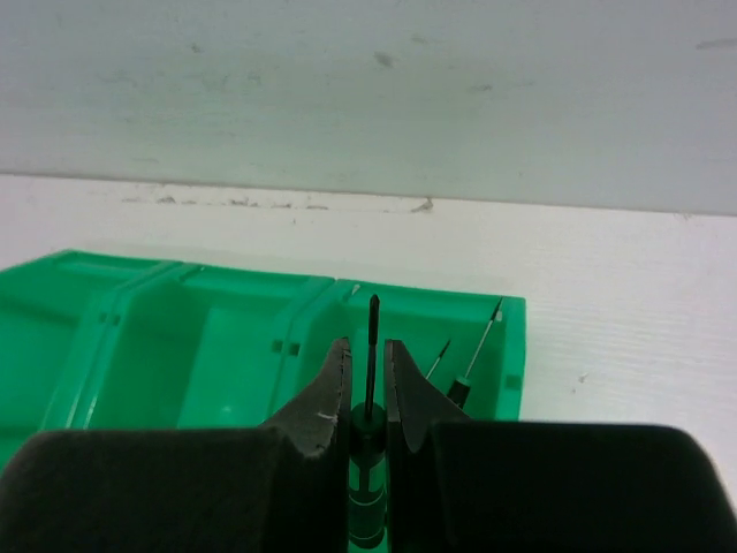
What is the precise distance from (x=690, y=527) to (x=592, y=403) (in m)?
0.265

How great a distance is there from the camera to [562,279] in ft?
0.965

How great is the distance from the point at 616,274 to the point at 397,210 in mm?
155

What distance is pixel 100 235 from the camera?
404 millimetres

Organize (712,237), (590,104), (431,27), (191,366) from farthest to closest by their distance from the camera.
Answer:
(191,366) → (712,237) → (590,104) → (431,27)

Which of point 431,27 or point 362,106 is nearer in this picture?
point 431,27

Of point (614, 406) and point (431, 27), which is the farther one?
point (614, 406)

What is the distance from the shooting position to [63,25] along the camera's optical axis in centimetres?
24.7

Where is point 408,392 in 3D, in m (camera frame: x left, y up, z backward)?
(-0.007, -0.024, -0.098)

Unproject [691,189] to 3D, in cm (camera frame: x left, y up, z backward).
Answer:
(-18.8, 5.3, -26.5)

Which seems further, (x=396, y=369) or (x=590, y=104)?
(x=590, y=104)

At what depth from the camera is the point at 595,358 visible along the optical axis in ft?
0.893

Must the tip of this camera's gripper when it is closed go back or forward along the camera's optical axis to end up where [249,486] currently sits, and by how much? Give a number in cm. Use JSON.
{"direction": "back", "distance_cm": 11.1}

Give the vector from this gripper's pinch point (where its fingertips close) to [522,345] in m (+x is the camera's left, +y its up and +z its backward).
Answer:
(-0.073, -0.008, -0.068)

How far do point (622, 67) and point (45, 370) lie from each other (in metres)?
0.430

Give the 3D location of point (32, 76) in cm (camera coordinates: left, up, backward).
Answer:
(22.7, 13.5, -29.8)

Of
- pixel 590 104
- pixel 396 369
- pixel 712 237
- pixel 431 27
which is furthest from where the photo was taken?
pixel 712 237

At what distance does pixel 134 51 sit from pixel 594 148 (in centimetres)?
26.4

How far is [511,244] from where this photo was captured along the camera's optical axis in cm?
31.1

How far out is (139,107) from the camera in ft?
1.000

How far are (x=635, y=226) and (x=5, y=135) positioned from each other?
0.504 metres

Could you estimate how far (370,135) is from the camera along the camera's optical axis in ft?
0.925

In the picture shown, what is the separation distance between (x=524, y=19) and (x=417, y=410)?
174 mm

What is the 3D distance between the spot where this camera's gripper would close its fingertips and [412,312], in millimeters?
122

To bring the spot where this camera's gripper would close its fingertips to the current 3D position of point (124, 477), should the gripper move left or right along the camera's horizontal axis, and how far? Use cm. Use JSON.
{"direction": "left", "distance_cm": 1.6}

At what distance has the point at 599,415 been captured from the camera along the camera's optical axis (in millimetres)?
262

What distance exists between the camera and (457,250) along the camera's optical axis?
319 mm
